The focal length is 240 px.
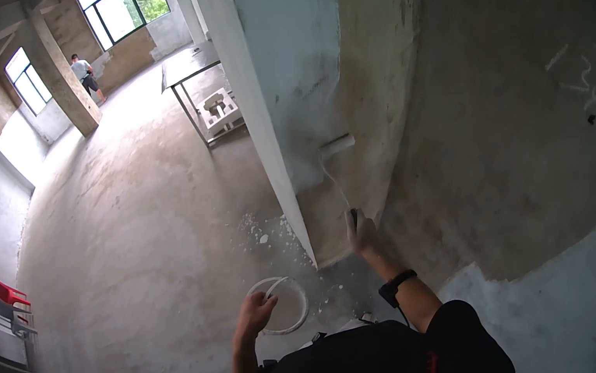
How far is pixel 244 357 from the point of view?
0.391 meters

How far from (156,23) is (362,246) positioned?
6.953 m

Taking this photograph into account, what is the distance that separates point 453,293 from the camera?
2.907 feet

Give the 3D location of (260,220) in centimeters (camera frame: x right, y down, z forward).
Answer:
(-28.7, 25.8, 182.4)

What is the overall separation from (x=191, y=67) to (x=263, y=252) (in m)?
1.782

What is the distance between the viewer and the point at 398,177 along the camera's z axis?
96.0 centimetres

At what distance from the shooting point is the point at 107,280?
1572 mm

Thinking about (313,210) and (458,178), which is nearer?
(458,178)

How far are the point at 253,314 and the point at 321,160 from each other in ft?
1.351

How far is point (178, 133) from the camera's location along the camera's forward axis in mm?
2742

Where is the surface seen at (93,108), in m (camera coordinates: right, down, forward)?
(-4.244, -1.608, 3.420)

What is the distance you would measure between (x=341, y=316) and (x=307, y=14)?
155.0 centimetres

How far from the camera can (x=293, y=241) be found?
5.576 ft

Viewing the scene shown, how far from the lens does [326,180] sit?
0.743 meters

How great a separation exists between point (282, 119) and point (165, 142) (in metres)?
2.704

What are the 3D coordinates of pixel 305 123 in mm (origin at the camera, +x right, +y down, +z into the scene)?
(17, -141, 528)

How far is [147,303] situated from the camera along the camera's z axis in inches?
57.34

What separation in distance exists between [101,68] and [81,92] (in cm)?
171.6

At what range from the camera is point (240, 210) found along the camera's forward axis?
1.970m
